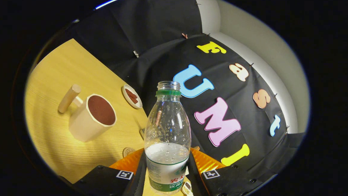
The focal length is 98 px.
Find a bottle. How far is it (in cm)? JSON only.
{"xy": [167, 136], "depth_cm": 10.0}
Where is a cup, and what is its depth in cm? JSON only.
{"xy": [92, 117], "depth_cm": 13.3}
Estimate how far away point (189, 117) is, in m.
0.755
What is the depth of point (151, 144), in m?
0.103
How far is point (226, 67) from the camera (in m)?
0.827
